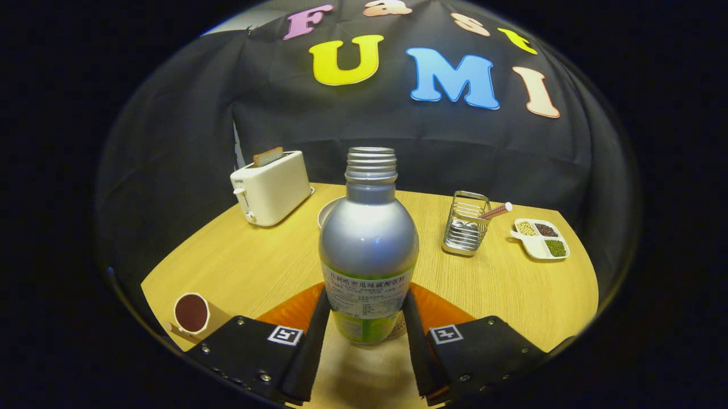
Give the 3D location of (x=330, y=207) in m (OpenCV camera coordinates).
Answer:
(-0.096, -0.015, 0.457)

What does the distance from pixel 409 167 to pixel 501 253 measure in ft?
1.477

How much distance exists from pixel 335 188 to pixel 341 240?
20.91 inches

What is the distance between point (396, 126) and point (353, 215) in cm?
58.4

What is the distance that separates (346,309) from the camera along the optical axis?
0.107 m

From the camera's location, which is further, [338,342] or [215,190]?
[215,190]

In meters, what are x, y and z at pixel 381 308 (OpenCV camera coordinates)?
(0.008, 0.070, 0.103)

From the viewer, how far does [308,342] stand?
6.6 centimetres

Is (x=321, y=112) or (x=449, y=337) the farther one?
(x=321, y=112)

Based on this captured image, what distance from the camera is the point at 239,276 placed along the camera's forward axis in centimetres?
28.1

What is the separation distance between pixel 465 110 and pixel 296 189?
60.1 centimetres

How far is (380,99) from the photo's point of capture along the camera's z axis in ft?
1.723

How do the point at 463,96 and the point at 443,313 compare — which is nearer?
the point at 443,313

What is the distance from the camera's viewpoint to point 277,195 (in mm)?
428

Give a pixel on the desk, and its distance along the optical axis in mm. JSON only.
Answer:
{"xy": [256, 267], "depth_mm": 306}

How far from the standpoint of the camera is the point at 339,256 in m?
0.090

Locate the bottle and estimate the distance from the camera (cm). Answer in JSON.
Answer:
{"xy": [368, 238], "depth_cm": 8.7}

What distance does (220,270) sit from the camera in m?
0.295

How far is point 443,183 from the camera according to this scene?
0.612 metres
